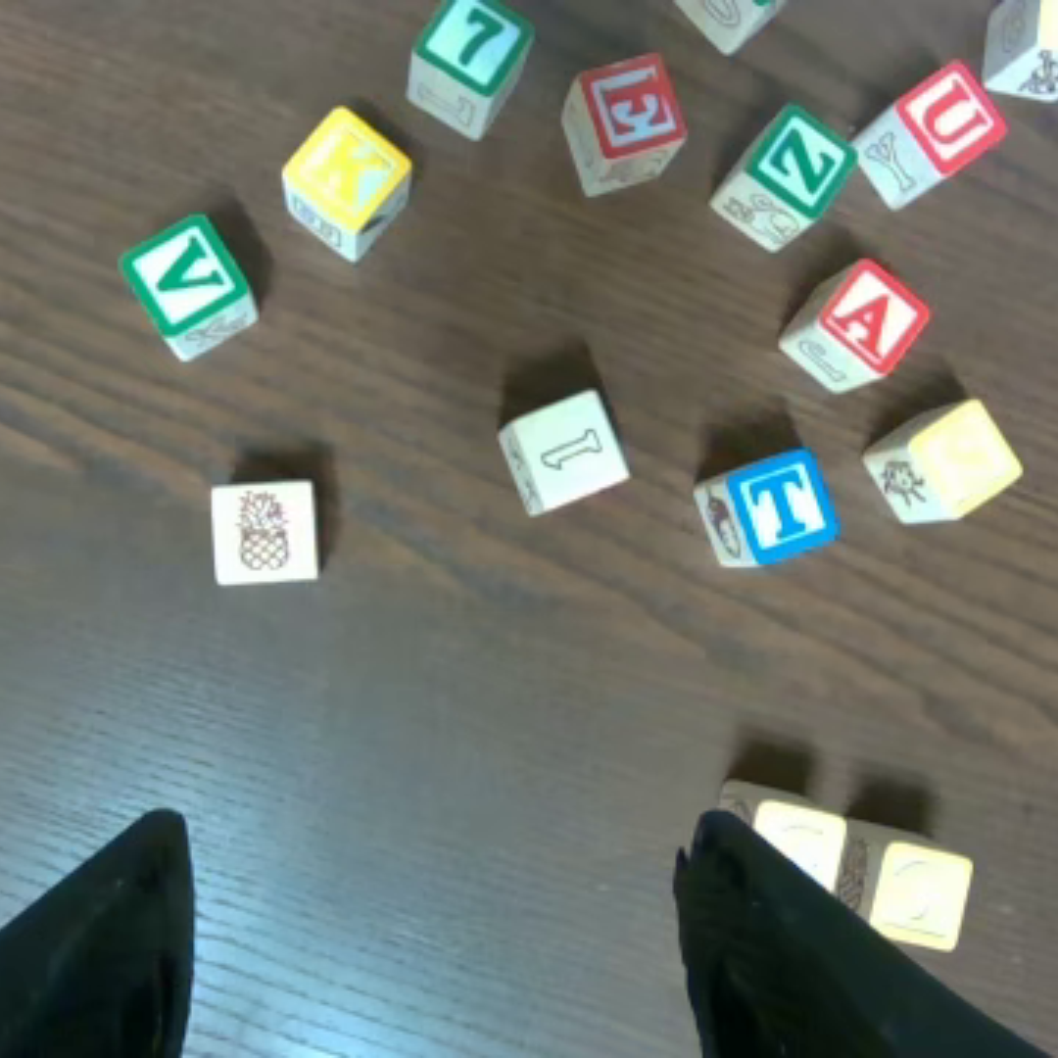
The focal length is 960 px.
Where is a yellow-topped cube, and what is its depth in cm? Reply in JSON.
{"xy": [348, 171], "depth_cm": 29.6}
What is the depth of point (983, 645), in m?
0.338
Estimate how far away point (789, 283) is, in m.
0.338
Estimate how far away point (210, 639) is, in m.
0.316
